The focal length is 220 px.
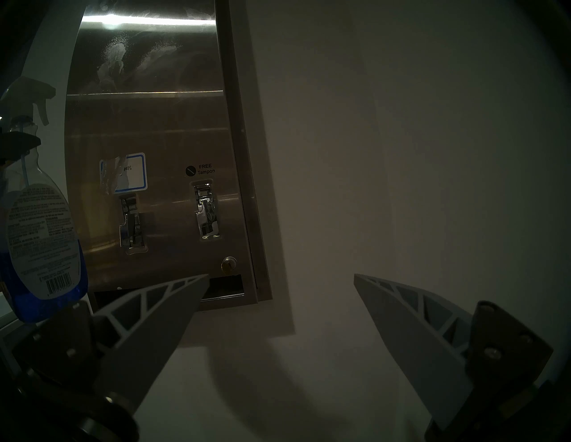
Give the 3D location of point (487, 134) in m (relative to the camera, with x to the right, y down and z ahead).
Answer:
(0.456, -0.187, 0.392)

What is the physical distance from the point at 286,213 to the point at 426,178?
282 mm

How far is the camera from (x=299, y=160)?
387 mm

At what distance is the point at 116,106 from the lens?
0.308 m

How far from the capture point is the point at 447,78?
15.03 inches

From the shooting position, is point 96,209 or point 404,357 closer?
point 404,357

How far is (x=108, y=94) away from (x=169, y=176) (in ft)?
0.620

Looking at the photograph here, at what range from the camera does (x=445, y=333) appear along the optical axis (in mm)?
59

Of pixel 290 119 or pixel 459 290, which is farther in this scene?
pixel 459 290

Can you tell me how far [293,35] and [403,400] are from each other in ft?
2.718

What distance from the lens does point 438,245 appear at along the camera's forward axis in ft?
1.330

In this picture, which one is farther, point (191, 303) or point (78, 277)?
point (78, 277)

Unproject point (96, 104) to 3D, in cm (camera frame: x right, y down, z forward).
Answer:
(-31.6, -19.6, 30.5)

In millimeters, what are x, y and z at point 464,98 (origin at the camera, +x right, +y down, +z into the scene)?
(397, -262, 386)

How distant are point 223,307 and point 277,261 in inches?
4.76

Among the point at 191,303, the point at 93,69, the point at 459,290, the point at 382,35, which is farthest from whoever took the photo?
the point at 459,290

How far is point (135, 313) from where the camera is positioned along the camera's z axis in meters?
0.071

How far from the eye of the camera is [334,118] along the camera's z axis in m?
0.386

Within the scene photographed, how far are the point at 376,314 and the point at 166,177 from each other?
0.337 meters

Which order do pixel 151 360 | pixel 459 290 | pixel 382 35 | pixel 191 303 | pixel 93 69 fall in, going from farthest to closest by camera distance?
pixel 459 290 > pixel 382 35 > pixel 93 69 > pixel 191 303 > pixel 151 360

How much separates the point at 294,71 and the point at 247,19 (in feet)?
0.488

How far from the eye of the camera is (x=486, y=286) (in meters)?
0.412

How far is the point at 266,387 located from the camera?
412 millimetres
